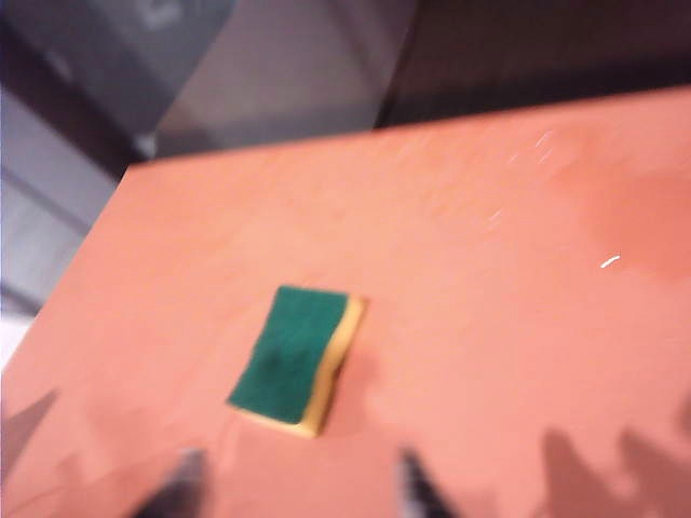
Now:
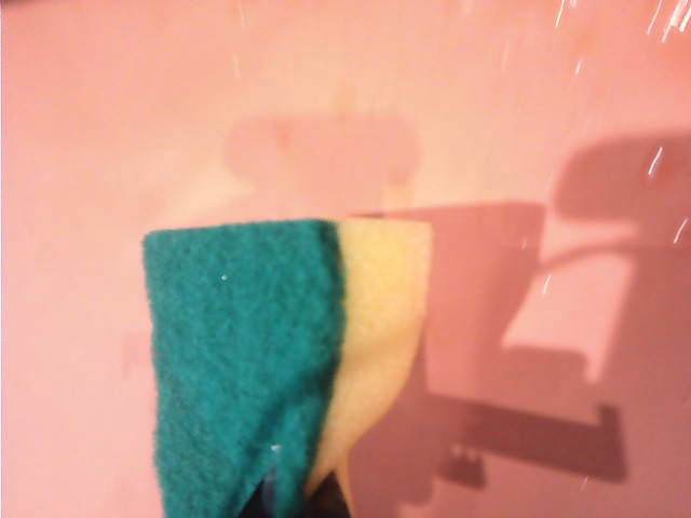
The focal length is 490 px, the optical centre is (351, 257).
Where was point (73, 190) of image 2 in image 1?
[180, 244]
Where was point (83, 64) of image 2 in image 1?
[188, 189]
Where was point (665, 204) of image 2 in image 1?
[432, 207]
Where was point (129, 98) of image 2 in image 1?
[214, 201]
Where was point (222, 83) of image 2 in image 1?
[264, 189]
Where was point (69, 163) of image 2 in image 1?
[178, 232]
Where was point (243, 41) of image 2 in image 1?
[274, 172]
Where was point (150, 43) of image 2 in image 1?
[227, 177]
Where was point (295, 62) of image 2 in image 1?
[298, 178]
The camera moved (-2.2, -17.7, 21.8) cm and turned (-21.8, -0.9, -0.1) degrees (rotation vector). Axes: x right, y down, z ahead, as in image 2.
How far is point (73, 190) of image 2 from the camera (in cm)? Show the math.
Same point in image 1: (180, 244)
Lens distortion: small
Corrected for the turn = (180, 244) rotated by (21.8, 0.9, 0.1) degrees = (174, 46)
Parallax in y = 46 - 190 = -144 px
Pixels from centre = 46 - 257 = -211 px
Depth = (focal length * move down - pixels from centre * move ahead) / parallax = (490 * (-17.7) - (-211) * 21.8) / (-144) = (-8673 - (-4599.8)) / (-144) = -4073.2 / (-144) = 28.3 cm
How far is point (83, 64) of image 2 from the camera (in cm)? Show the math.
Same point in image 1: (188, 189)
Lens distortion: small
Corrected for the turn = (188, 189) rotated by (21.8, 0.9, 0.1) degrees = (175, -22)
Parallax in x = 175 - 83 = 92 px
Pixels from centre = 175 - 351 = -176 px
Depth = (focal length * move right - pixels from centre * move ahead) / parallax = (490 * (-2.2) - (-176) * 21.8) / 92 = (-1078 - (-3836.8)) / 92 = 2758.8 / 92 = 30.0 cm
